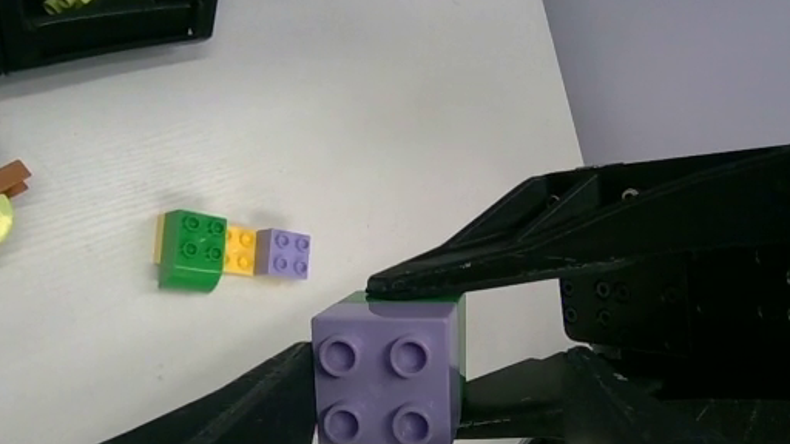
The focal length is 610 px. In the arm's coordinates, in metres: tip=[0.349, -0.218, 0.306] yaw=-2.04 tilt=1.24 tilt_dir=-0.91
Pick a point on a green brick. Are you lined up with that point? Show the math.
Green brick: pixel (193, 236)
Where the gripper would land if it went straight down: (51, 364)
Offset right in the picture ≈ 0.058 m
Offset up in the picture ≈ 0.078 m
Picture right, in the arm's axes = (cos(yaw), sin(yaw)) = (cos(-2.04), sin(-2.04)) = (-0.452, -0.892)
Picture up, in the arm's axes = (-sin(yaw), cos(yaw)) = (0.892, -0.452)
Move = offset right × picture right + offset up × picture up = 0.058 × (-0.452, -0.892) + 0.078 × (0.892, -0.452) = (0.043, -0.087) m
Goal = tip + move = (0.349, -0.218) + (0.043, -0.087) = (0.392, -0.305) m
Distance to move = √(0.043² + (-0.087)²) = 0.097 m
Lined up (within 0.02 m)? 0.097 ≥ 0.02, so no
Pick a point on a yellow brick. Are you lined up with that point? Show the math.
Yellow brick: pixel (241, 239)
Where the gripper would land if it went straight down: (51, 364)
Offset right in the picture ≈ 0.100 m
Offset up in the picture ≈ 0.086 m
Picture right, in the arm's axes = (cos(yaw), sin(yaw)) = (cos(-2.04), sin(-2.04)) = (-0.452, -0.892)
Picture up, in the arm's axes = (-sin(yaw), cos(yaw)) = (0.892, -0.452)
Move = offset right × picture right + offset up × picture up = 0.100 × (-0.452, -0.892) + 0.086 × (0.892, -0.452) = (0.032, -0.128) m
Goal = tip + move = (0.349, -0.218) + (0.032, -0.128) = (0.381, -0.346) m
Distance to move = √(0.032² + (-0.128)²) = 0.132 m
Lined up (within 0.02 m)? 0.132 ≥ 0.02, so no
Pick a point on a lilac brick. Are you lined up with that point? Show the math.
Lilac brick: pixel (283, 248)
Where the gripper would land if it went straight down: (51, 364)
Offset right in the picture ≈ 0.122 m
Offset up in the picture ≈ 0.081 m
Picture right, in the arm's axes = (cos(yaw), sin(yaw)) = (cos(-2.04), sin(-2.04)) = (-0.452, -0.892)
Picture up, in the arm's axes = (-sin(yaw), cos(yaw)) = (0.892, -0.452)
Move = offset right × picture right + offset up × picture up = 0.122 × (-0.452, -0.892) + 0.081 × (0.892, -0.452) = (0.017, -0.145) m
Goal = tip + move = (0.349, -0.218) + (0.017, -0.145) = (0.366, -0.363) m
Distance to move = √(0.017² + (-0.145)²) = 0.146 m
Lined up (within 0.02 m)? 0.146 ≥ 0.02, so no
